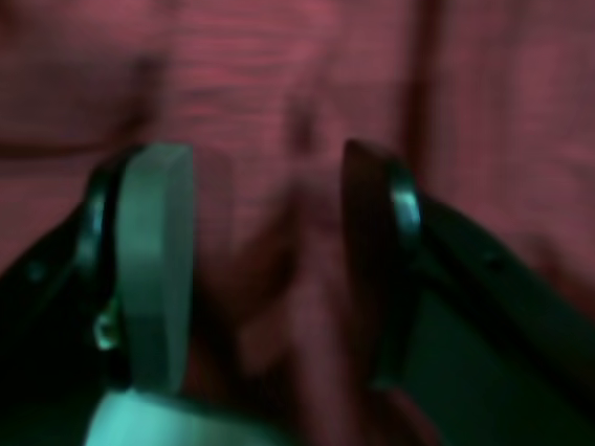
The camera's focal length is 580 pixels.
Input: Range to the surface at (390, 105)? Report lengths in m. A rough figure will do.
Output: Around 0.15 m.
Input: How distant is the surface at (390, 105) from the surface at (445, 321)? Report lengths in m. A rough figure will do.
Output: Roughly 0.09 m in a straight line.
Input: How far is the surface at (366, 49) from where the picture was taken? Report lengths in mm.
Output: Roughly 152 mm.
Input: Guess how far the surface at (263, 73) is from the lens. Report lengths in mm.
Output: About 147 mm.
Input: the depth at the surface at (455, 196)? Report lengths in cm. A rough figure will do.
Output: I'd estimate 15 cm.
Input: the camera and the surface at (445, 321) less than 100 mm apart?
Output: yes
